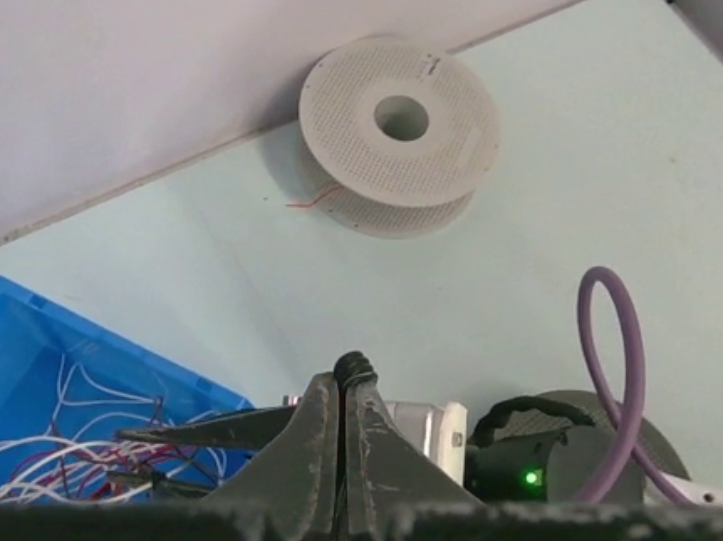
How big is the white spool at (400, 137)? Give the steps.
Real size ~ 20.2 cm
Edges: (400, 39), (400, 237)
Size in the image = 237 - 39 = 198 px
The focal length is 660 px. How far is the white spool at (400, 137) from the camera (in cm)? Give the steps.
Depth = focal length * real size / size in the image = 660 * 20.2 / 198 = 67.3 cm
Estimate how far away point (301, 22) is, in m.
0.583
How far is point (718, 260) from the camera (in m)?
0.715
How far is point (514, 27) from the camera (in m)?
0.797
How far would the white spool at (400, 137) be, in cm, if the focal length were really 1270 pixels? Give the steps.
Depth = focal length * real size / size in the image = 1270 * 20.2 / 198 = 129.6 cm
